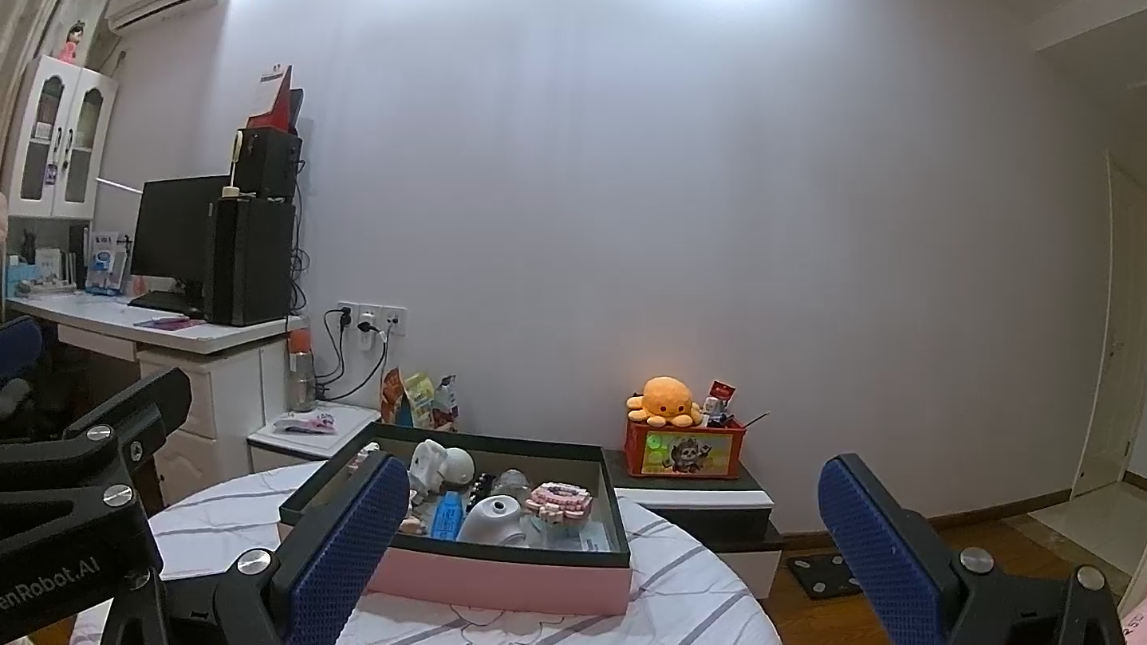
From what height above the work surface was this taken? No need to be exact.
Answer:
0.26 meters
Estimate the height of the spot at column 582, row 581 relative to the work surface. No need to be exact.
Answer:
0.03 meters
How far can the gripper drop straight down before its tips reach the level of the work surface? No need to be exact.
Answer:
0.21 meters
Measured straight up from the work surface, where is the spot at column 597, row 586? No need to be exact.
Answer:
0.03 meters
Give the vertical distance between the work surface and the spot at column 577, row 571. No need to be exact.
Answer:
0.04 meters
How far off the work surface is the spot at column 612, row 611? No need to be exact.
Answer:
0.00 meters
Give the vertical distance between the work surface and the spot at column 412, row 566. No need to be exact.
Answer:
0.03 meters
